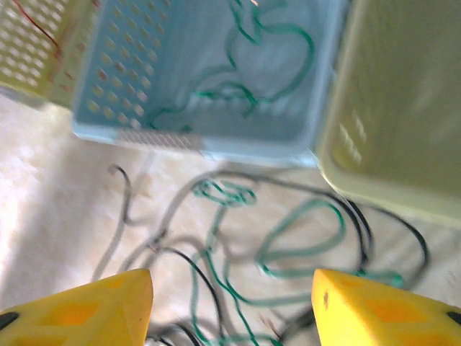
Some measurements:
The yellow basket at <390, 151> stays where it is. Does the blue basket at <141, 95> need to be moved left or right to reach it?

right

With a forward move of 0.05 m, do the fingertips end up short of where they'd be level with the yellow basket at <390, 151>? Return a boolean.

true

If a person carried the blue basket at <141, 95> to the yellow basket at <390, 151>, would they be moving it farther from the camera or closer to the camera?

closer

